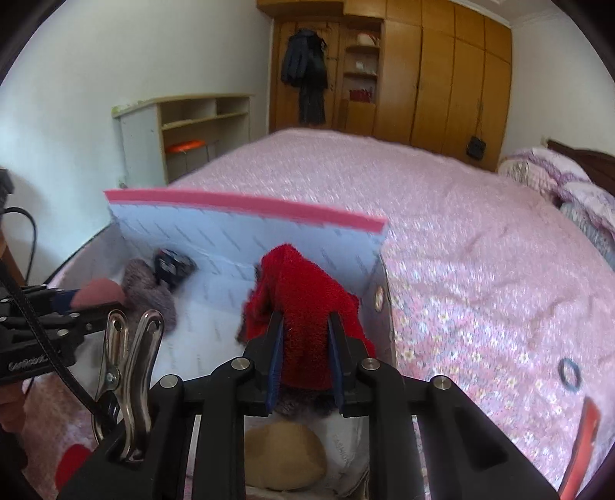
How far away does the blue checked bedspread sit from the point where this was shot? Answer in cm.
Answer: There isn't a blue checked bedspread in this view.
